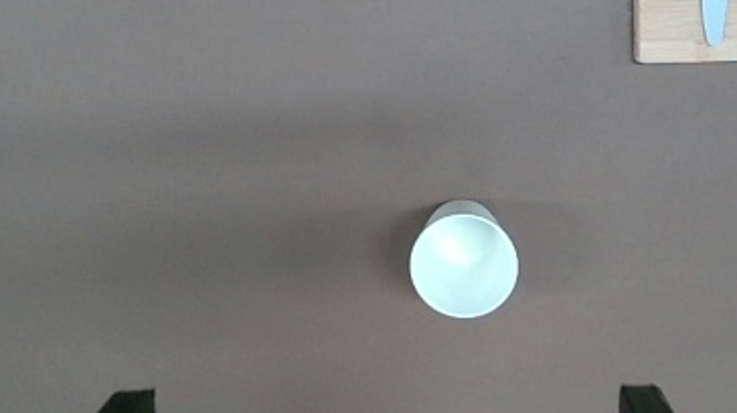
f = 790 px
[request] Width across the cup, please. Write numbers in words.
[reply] Seventy-eight millimetres
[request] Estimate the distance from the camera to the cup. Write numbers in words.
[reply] Five hundred seventy-nine millimetres
